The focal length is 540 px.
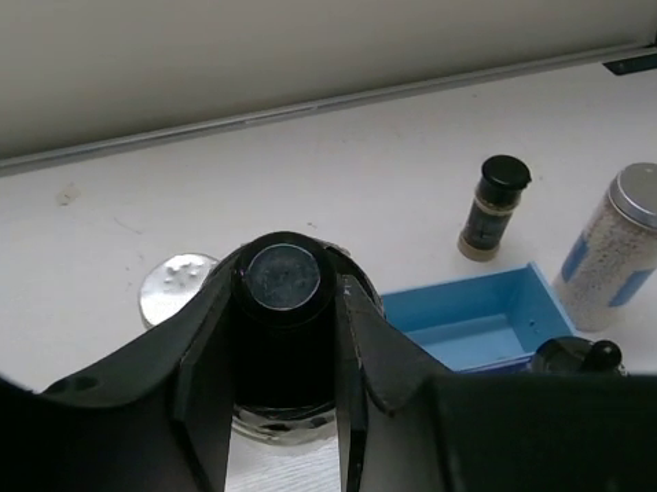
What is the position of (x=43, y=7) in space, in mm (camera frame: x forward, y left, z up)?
(522, 288, 241)

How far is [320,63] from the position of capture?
0.675 metres

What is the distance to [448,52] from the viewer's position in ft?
2.377

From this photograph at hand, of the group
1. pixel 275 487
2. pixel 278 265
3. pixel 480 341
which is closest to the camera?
pixel 278 265

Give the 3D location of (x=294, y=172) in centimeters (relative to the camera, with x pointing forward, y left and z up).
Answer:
(59.9, 3.8, 8.2)

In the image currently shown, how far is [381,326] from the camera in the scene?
0.338 feet

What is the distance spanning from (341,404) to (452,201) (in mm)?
491

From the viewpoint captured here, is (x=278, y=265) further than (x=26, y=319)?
No

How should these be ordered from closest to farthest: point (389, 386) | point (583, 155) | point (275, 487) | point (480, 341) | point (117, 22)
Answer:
point (389, 386) < point (275, 487) < point (480, 341) < point (117, 22) < point (583, 155)

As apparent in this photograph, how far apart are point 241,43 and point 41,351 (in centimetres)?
39.4

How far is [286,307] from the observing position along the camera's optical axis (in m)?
0.122

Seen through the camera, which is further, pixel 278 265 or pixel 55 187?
pixel 55 187

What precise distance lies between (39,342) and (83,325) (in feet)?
0.126

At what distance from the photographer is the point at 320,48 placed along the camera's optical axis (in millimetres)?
659

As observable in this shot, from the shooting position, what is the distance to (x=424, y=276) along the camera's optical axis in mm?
517

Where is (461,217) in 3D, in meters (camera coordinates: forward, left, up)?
(0.564, -0.137, 0.030)

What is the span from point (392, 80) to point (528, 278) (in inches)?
15.32

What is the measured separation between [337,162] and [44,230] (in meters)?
0.318

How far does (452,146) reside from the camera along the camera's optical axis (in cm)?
63.3

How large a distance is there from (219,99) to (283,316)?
59.2 centimetres

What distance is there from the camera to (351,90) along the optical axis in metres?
0.719

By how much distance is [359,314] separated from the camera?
0.110 metres
